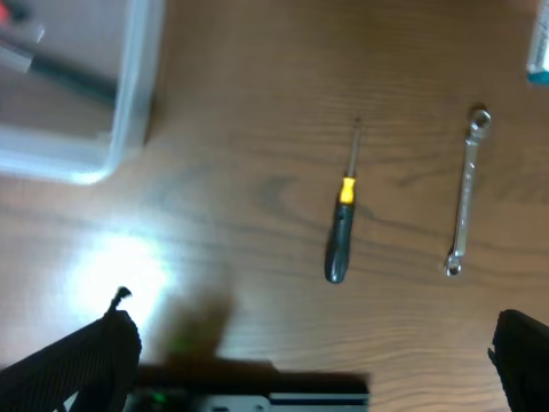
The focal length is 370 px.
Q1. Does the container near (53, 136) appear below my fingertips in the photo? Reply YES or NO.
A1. NO.

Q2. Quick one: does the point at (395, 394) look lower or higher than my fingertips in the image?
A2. The point at (395, 394) is lower in the image.

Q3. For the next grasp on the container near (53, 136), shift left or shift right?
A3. Left, no doubt.

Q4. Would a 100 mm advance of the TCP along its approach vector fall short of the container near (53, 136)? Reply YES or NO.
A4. YES

